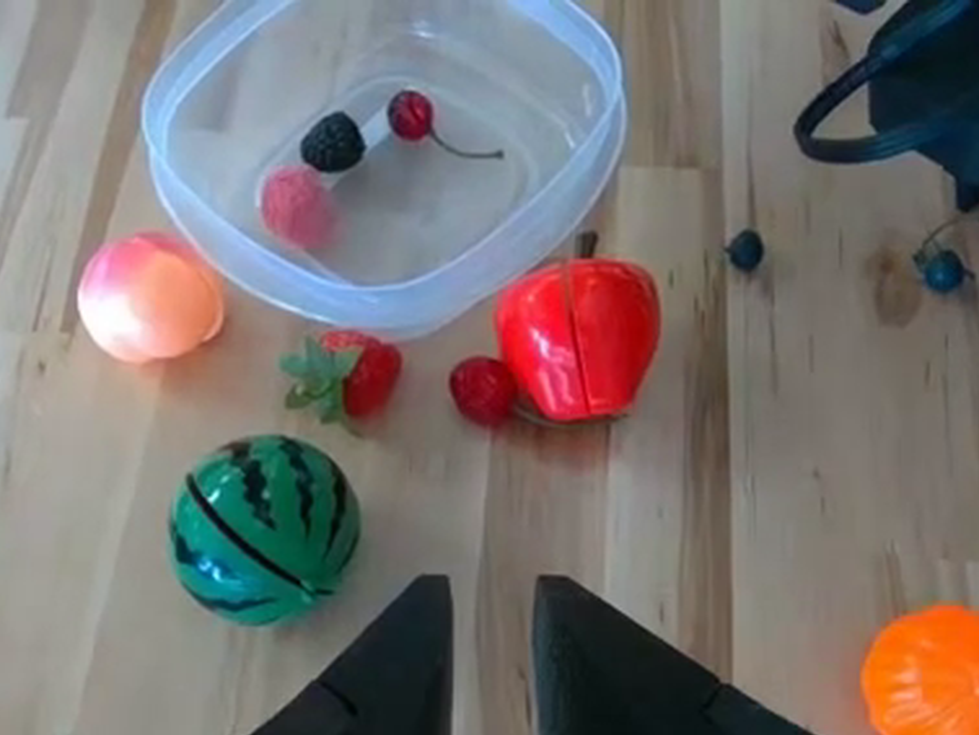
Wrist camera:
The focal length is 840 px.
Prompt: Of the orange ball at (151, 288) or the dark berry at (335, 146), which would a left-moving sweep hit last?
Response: the orange ball

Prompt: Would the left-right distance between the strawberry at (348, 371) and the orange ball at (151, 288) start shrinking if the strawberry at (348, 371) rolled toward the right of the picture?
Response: no

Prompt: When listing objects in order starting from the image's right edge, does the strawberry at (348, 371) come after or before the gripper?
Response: after

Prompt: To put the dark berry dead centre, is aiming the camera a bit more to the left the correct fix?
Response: yes

